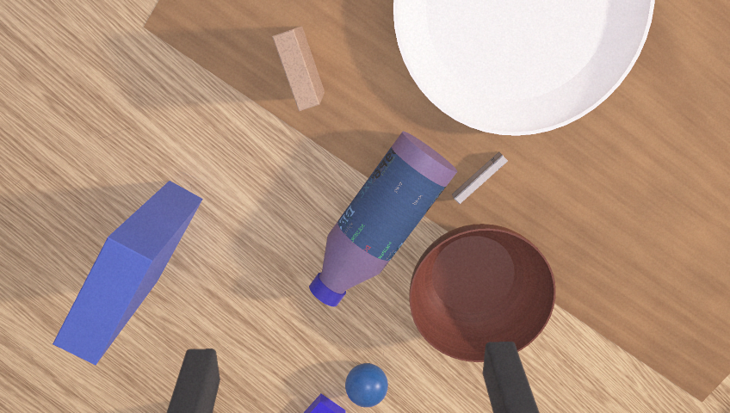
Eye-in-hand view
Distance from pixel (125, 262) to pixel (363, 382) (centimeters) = 25.2 cm
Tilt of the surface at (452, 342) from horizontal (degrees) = 73 degrees
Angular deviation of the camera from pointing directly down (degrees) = 17 degrees
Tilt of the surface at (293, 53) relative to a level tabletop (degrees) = 0 degrees
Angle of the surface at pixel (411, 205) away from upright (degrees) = 73 degrees
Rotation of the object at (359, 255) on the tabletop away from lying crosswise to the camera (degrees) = 55 degrees
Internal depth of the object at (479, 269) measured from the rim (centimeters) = 4.8 cm
